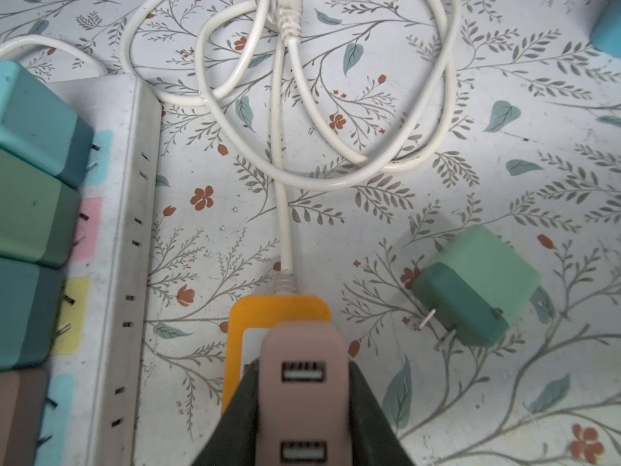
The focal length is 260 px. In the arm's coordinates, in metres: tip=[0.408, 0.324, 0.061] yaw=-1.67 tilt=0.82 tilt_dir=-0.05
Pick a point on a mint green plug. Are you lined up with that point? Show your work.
Mint green plug: pixel (12, 211)
Spot straight below the gripper: (308, 378)
Gap right in the picture ~ -0.127 m
Gap up in the picture ~ 0.059 m
Picture right, in the arm's axes = (cos(yaw), sin(yaw)) = (cos(-1.67), sin(-1.67)) = (-0.099, -0.995)
Picture up, in the arm's axes = (-sin(yaw), cos(yaw)) = (0.995, -0.099)
Move = gap right * picture right + gap up * picture up = -0.127 * (-0.099, -0.995) + 0.059 * (0.995, -0.099) = (0.071, 0.121) m
Target = tip + move = (0.408, 0.324) + (0.071, 0.121) = (0.479, 0.445) m
Length of the move = sqrt(0.071**2 + 0.121**2) = 0.140 m
Lined up (within 0.02 m)? 0.140 >= 0.02, so no
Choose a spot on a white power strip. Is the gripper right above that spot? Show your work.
White power strip: pixel (94, 355)
Spot straight below the gripper: (308, 378)
Gap right in the picture ~ -0.102 m
Gap up in the picture ~ 0.005 m
Picture right, in the arm's axes = (cos(yaw), sin(yaw)) = (cos(-1.67), sin(-1.67)) = (-0.099, -0.995)
Picture up, in the arm's axes = (-sin(yaw), cos(yaw)) = (0.995, -0.099)
Move = gap right * picture right + gap up * picture up = -0.102 * (-0.099, -0.995) + 0.005 * (0.995, -0.099) = (0.015, 0.101) m
Target = tip + move = (0.408, 0.324) + (0.015, 0.101) = (0.423, 0.425) m
Length of the move = sqrt(0.015**2 + 0.101**2) = 0.102 m
Lined up (within 0.02 m)? 0.102 >= 0.02, so no
